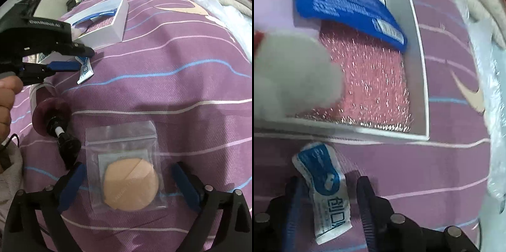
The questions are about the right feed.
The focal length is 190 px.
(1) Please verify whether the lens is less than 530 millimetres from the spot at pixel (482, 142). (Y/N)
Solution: Y.
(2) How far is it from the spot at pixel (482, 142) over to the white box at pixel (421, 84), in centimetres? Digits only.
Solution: 13.1
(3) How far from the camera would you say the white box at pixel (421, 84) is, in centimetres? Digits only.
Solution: 14.3
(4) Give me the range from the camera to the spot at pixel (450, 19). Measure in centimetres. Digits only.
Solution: 22.2
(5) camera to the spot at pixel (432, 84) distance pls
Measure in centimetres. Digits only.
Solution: 18.8
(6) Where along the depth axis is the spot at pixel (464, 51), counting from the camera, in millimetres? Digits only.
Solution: 230
